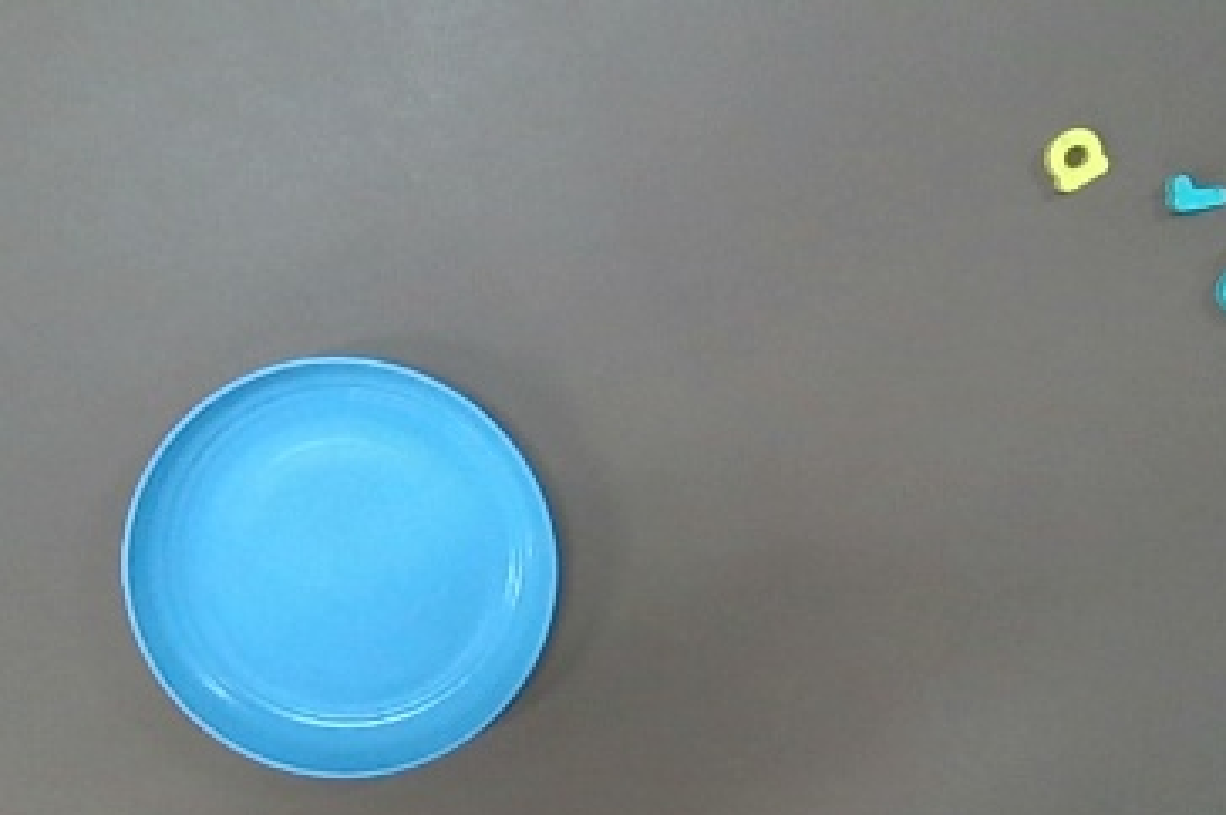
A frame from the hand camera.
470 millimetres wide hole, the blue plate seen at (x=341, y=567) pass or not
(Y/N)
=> Y
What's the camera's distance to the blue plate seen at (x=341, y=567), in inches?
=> Approx. 24.2 inches
